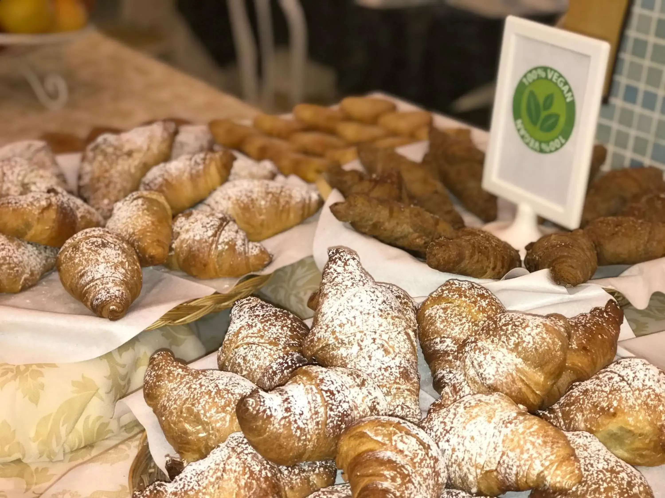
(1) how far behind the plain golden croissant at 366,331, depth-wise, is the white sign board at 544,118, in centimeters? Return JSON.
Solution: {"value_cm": 17.2}
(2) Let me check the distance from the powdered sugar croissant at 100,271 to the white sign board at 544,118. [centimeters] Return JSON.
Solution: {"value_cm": 39.7}
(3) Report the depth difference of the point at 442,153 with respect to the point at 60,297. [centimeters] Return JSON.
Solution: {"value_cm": 20.1}
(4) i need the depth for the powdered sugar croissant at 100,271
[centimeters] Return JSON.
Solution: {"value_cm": 87.9}
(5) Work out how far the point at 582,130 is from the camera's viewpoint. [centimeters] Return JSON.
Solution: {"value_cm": 90.8}
